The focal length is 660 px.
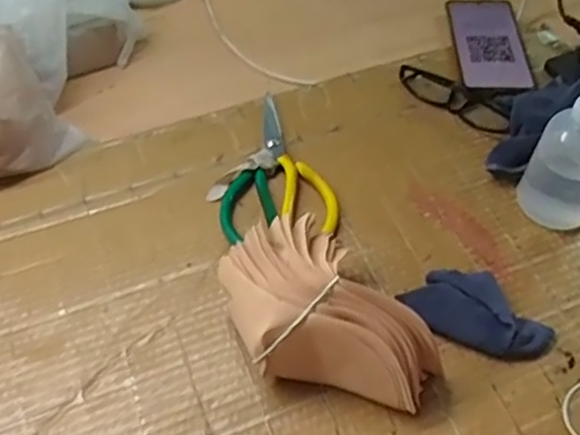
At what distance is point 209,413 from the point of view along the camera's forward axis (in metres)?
0.473

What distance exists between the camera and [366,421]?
470 millimetres

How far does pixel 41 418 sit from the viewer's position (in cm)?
47.2

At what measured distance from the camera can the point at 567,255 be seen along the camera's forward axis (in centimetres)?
56.0

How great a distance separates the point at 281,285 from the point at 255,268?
0.027 m

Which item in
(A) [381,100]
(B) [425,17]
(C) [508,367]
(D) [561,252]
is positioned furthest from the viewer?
(B) [425,17]

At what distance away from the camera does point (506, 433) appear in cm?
46.4

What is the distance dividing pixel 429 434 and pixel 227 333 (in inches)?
6.57

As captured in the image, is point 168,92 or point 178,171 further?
point 168,92

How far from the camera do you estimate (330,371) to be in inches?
18.42

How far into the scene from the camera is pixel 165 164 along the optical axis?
0.629m

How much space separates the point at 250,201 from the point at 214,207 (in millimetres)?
33

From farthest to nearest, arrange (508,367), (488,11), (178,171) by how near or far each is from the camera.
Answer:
(488,11), (178,171), (508,367)

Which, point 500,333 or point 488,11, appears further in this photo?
point 488,11

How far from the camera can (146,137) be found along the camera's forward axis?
0.649 meters

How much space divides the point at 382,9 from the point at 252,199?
1.481ft

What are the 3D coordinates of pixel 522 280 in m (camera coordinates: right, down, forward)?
(0.193, 0.052, 0.546)

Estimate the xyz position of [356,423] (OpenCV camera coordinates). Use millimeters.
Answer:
(47, 146, 469)

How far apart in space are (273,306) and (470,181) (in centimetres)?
26.8

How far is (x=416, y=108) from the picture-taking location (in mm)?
671

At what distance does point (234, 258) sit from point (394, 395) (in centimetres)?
15.0

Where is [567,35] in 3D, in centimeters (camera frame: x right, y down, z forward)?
(31.5, -20.7, 74.6)

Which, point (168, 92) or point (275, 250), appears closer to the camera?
point (275, 250)
